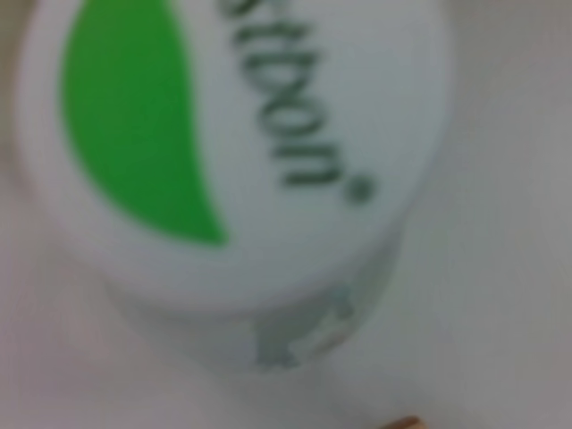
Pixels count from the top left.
The distance from the camera to the surface at (127, 335) is 0.209 m.
The picture puts the surface at (551, 340) at a depth of 0.211 m.
The z-distance from the camera to the surface at (468, 204) is 0.218 m.
The surface at (382, 381) has a depth from the camera of 0.209 m.
The surface at (46, 358) has a depth from the camera of 0.208 m.
